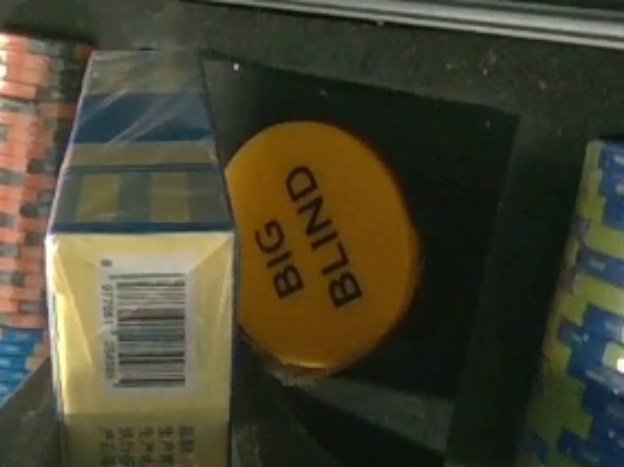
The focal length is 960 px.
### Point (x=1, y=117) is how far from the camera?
approx. 8.2 in

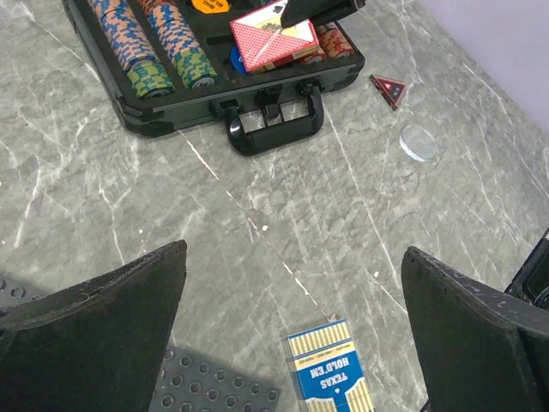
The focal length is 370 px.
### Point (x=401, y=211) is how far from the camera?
approx. 19.0 in

